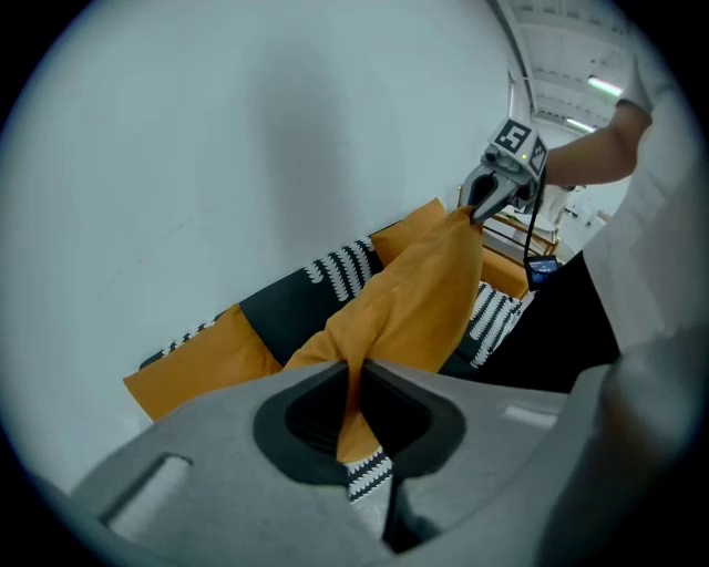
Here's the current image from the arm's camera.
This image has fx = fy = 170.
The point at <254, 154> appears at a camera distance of 13.1 inches.
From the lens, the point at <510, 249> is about 38.6 inches away.
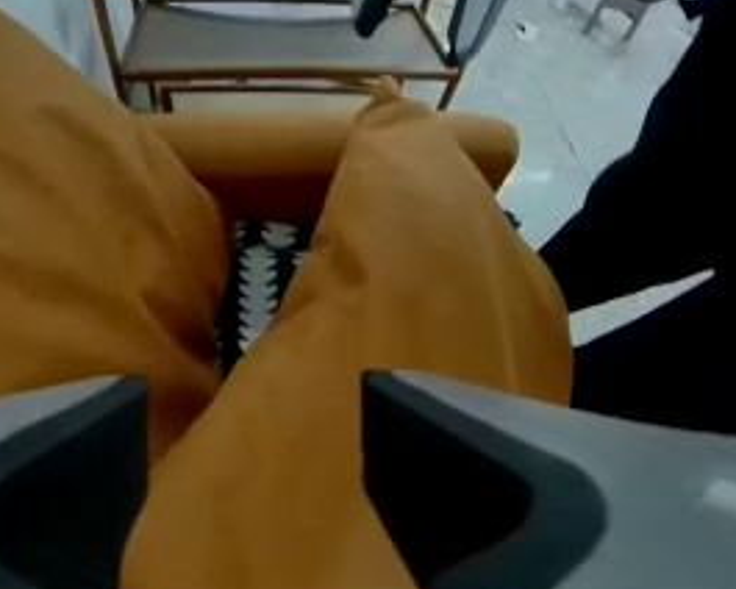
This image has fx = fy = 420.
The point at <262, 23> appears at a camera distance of 29.4 inches.
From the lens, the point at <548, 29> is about 87.3 inches away.
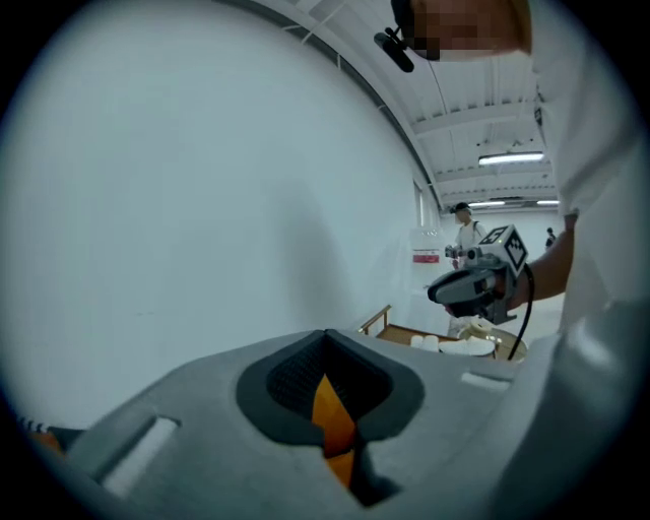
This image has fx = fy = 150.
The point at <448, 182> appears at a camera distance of 124.3 inches.
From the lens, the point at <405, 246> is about 61.5 inches away.
